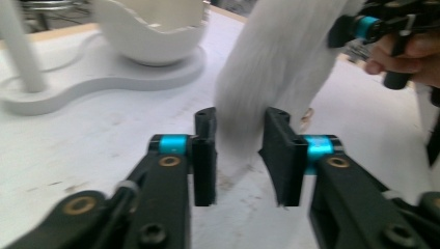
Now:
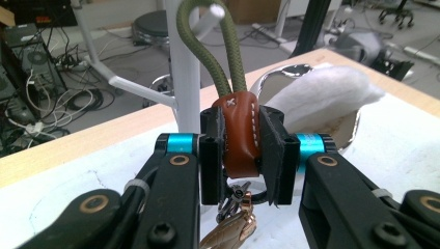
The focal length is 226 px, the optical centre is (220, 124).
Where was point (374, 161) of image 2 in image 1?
hidden
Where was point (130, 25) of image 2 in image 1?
out of view
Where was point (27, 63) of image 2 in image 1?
out of view
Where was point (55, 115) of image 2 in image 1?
out of view
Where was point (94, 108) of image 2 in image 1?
out of view
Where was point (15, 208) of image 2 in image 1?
out of view
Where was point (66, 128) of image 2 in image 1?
out of view
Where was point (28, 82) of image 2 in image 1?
out of view
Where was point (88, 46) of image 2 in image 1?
out of view
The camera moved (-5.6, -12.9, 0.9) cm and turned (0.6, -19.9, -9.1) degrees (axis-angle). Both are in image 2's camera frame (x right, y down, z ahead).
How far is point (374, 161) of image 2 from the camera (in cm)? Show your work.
Same point in image 1: hidden, so can't triangulate
Depth by eye ≈ 32.7 cm
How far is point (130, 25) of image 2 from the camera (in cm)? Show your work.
Same point in image 1: out of view, so can't triangulate
Depth by eye ≈ 225.5 cm
